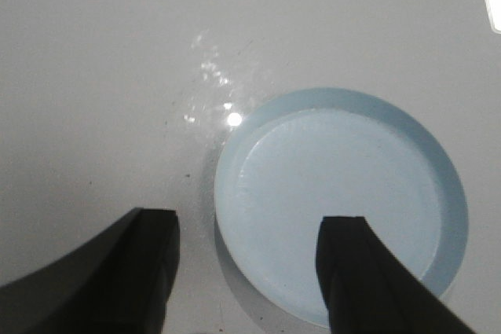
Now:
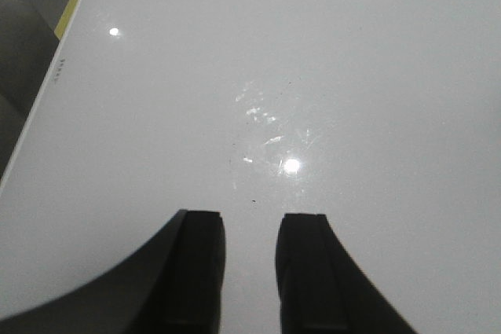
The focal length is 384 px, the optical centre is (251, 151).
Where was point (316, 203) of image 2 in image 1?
[260, 188]
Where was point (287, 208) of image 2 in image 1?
[227, 189]
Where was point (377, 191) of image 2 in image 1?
[329, 183]
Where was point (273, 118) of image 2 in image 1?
[226, 80]
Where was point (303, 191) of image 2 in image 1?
[248, 172]
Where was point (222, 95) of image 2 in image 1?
[168, 41]
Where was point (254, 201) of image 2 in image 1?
[188, 176]
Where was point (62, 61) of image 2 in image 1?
out of view
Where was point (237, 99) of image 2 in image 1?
[186, 49]
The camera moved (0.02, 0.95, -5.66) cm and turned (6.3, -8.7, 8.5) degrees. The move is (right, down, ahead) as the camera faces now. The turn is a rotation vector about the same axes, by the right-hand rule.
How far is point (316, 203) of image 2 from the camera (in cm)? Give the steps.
Match in image 1: (260, 188)
Lens distortion: small
With the camera's turn undone = (260, 188) rotated by (-6.3, 8.7, -8.5) degrees = (328, 226)
Disparity in y = 226 − 203 = 23 px
Pixels from centre = 226 − 151 = 75 px
Depth = (focal length × move down − pixels from centre × move ahead) / disparity = (384 × 0.95 − 75 × (-5.66)) / 23 = (364.8 − (-424.5)) / 23 = 789.3 / 23 = 34.3 cm
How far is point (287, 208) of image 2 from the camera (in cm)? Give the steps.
Match in image 1: (227, 189)
Lens distortion: small
With the camera's turn undone = (227, 189) rotated by (-6.3, 8.7, -8.5) degrees = (295, 231)
Disparity in y = 231 − 208 = 23 px
Pixels from centre = 231 − 151 = 80 px
Depth = (focal length × move down − pixels from centre × move ahead) / disparity = (384 × 0.95 − 80 × (-5.66)) / 23 = (364.8 − (-452.8)) / 23 = 817.6 / 23 = 35.5 cm
